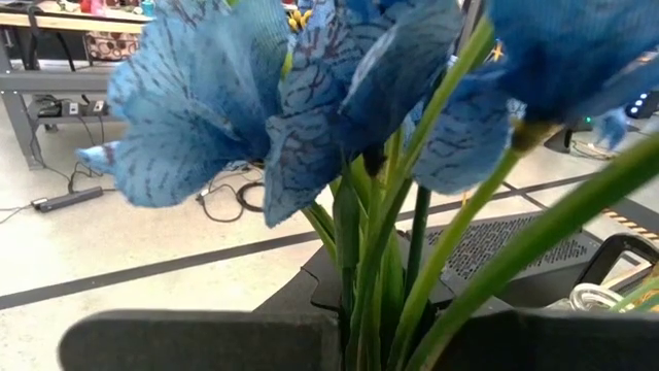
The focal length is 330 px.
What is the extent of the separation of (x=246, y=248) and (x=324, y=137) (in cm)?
161.4

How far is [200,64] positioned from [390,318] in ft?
0.270

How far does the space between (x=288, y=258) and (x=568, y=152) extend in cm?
325.5

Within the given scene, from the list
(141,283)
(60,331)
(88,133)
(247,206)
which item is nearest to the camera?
(60,331)

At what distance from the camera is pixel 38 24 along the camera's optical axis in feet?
5.299

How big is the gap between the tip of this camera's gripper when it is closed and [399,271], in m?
0.030

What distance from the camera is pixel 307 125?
81 millimetres

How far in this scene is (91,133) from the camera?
7.522ft

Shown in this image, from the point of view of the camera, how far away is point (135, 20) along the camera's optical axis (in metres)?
1.916

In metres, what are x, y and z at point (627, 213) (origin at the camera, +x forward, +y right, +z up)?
(2.449, 2.194, -0.186)

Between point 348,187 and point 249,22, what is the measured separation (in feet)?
0.165

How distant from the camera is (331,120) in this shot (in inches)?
3.16

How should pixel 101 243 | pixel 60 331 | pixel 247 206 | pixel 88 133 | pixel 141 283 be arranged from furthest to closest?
pixel 88 133
pixel 247 206
pixel 101 243
pixel 141 283
pixel 60 331

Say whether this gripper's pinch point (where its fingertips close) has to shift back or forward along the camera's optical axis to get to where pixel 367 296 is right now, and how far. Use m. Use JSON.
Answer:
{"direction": "back", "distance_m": 0.027}

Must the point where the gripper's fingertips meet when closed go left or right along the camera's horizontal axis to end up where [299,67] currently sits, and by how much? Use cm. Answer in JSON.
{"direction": "left", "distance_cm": 1.8}

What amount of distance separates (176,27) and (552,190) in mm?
3052

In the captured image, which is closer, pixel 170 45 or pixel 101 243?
pixel 170 45

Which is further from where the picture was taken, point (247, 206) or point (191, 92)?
point (247, 206)

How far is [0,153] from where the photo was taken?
6.630 ft

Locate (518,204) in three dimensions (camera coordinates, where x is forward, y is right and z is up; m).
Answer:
(2.317, 1.302, -0.110)

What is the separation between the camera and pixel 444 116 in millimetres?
80

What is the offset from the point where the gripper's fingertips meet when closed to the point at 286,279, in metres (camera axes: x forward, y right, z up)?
(1.379, -0.212, -0.387)

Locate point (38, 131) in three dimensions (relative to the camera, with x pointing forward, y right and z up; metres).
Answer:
(2.276, -2.025, 0.395)

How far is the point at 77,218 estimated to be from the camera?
162.9 centimetres

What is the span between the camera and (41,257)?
4.597 ft

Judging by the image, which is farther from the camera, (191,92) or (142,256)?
(142,256)

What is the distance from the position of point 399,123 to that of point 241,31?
4.7 centimetres
